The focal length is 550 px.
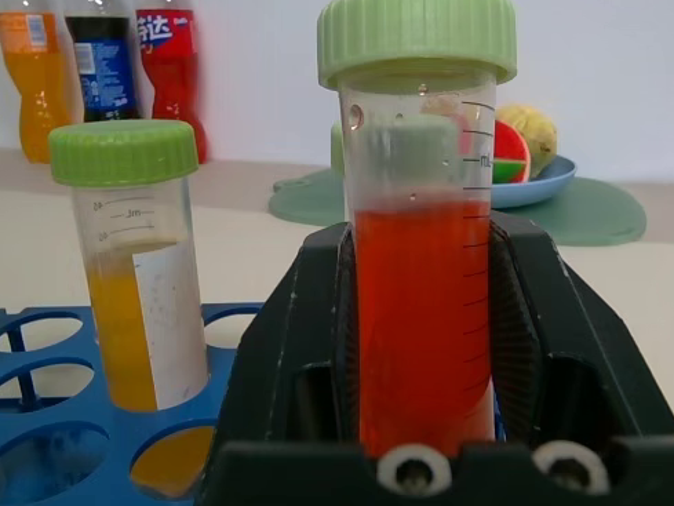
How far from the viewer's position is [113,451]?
0.439 ft

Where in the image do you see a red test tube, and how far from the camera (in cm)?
[422,315], 8.7 cm

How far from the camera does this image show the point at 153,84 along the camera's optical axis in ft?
2.117

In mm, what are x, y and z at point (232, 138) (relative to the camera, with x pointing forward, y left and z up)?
(684, 130, 144)

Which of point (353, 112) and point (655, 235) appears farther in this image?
point (655, 235)

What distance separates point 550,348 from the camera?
65mm

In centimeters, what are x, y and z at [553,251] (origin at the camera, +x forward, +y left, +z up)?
(8.1, -3.3, 0.0)

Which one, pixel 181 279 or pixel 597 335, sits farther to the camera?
pixel 181 279

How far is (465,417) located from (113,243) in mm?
91

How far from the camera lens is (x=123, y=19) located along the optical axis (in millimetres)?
646

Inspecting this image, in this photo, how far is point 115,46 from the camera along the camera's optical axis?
25.37 inches

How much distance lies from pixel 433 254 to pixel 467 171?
0.046 feet

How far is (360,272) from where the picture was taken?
9.3 cm

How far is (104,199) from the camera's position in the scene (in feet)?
0.423

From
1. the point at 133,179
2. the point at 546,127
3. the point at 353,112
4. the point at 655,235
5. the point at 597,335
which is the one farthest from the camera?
the point at 546,127

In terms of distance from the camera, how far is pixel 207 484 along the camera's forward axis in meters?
0.059

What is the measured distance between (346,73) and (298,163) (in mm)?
592

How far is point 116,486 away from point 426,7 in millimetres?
115
